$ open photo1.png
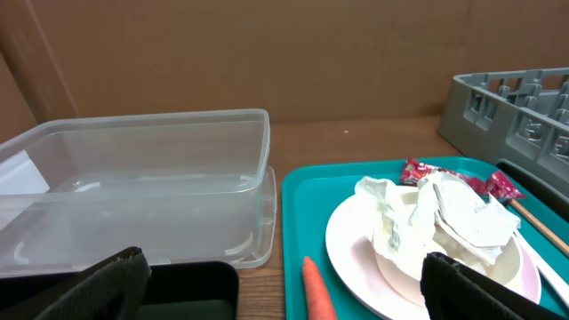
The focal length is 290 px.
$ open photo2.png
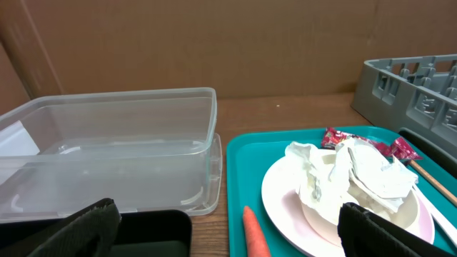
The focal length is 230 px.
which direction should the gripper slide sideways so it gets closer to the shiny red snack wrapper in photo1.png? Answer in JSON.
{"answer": "right"}
